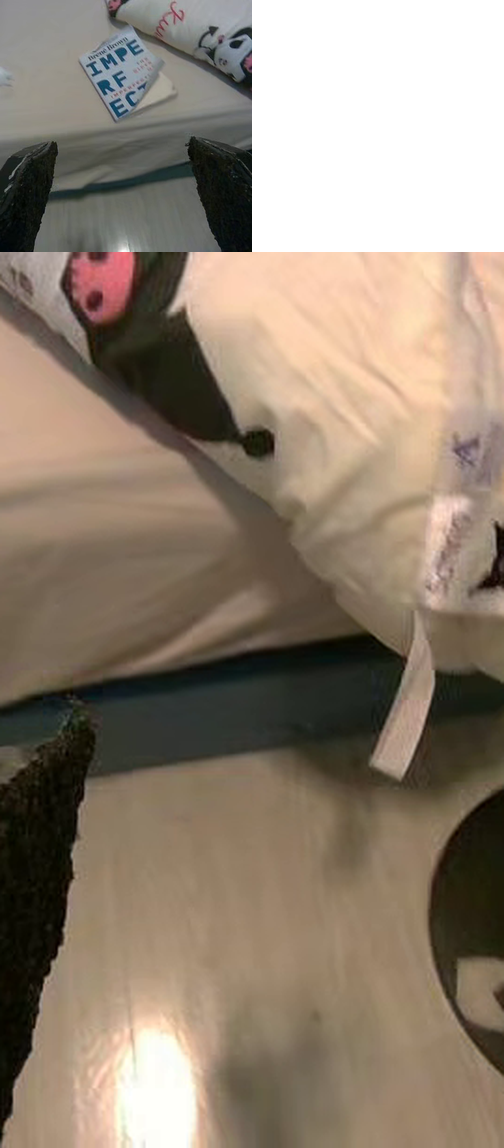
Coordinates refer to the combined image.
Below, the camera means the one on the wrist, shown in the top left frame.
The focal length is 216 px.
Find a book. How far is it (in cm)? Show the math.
Position in the image: (124, 70)
Edges: (97, 91), (152, 54)
Apparent span = sqrt((152 - 97)**2 + (91 - 54)**2) = 66 px
Physical span ~ 16.0 cm
Distance from the camera = focal length * physical span / apparent span = 216 * 16.0 / 66 = 52.4 cm
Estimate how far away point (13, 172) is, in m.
0.07
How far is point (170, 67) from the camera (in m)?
0.51
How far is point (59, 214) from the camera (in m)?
0.77
